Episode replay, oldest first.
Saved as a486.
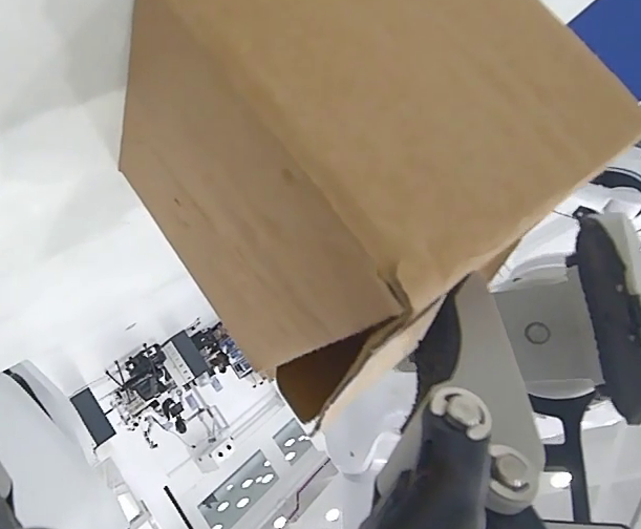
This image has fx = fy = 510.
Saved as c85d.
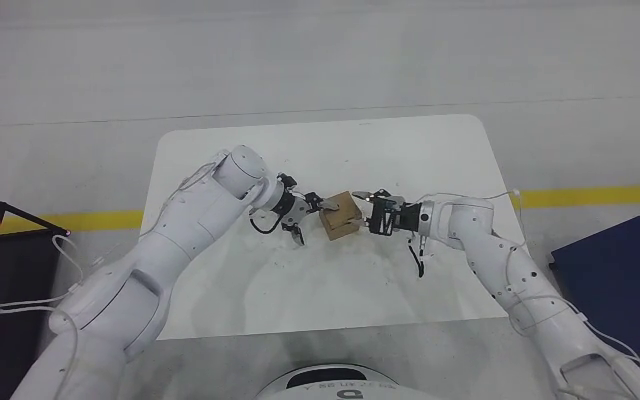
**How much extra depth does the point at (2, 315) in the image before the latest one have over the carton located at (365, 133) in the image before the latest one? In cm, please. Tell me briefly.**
10.5 centimeters behind.

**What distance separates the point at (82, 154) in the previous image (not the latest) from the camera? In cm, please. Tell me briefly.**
Looks like 12.9 centimeters.

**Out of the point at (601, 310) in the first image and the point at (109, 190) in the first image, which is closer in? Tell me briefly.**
The point at (109, 190) in the first image is nearer.

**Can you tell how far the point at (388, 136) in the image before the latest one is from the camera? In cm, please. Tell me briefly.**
9.2 centimeters, roughly.

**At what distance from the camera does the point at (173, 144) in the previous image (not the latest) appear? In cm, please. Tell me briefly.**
11.2 centimeters from the camera.

